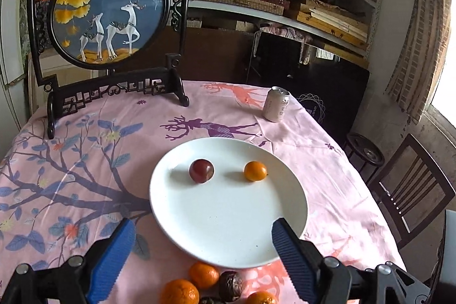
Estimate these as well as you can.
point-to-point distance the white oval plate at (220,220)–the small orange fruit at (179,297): 13.7 cm
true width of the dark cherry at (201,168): 4.0 cm
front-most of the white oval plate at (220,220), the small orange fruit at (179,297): the small orange fruit
